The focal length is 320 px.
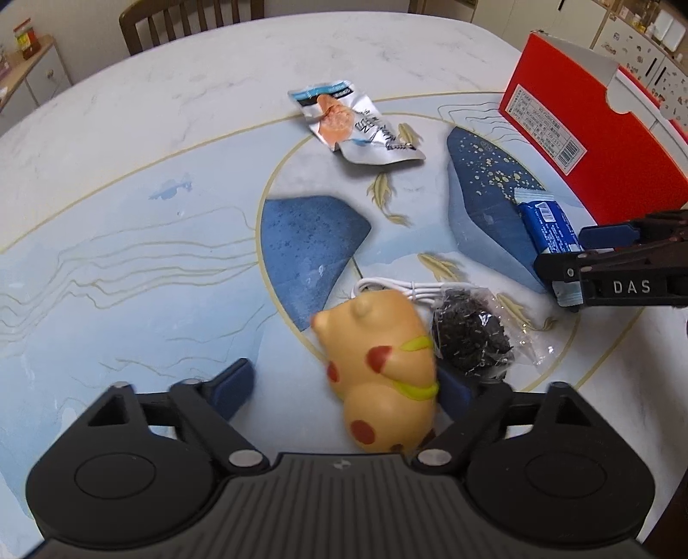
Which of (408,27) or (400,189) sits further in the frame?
(408,27)

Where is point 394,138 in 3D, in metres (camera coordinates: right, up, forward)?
(0.040, 0.111, 0.223)

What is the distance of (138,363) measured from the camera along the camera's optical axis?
0.153 meters

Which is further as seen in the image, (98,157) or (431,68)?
(431,68)

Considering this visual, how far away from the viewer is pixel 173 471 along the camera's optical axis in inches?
1.97

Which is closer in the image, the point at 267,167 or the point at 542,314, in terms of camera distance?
the point at 542,314

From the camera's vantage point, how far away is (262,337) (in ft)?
0.547

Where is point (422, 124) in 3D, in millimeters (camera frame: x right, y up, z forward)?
(72, 144, 256)

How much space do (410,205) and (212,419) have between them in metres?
0.183

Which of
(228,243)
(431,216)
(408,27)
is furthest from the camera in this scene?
(408,27)

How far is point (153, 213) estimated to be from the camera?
19.6 cm

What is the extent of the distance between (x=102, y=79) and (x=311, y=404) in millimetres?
501

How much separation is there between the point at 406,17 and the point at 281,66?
0.310 m

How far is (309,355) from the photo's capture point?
164 millimetres

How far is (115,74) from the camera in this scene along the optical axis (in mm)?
294

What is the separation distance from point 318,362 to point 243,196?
0.122 meters

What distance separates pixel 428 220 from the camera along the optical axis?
0.208m

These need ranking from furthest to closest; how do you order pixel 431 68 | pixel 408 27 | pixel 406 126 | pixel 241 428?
1. pixel 408 27
2. pixel 431 68
3. pixel 406 126
4. pixel 241 428

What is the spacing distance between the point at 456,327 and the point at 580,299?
0.340 feet

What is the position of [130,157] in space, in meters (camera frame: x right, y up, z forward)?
(-0.184, 0.112, 0.220)

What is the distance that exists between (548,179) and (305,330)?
258 mm

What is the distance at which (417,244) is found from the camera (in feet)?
0.652

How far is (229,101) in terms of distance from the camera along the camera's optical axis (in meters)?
0.255
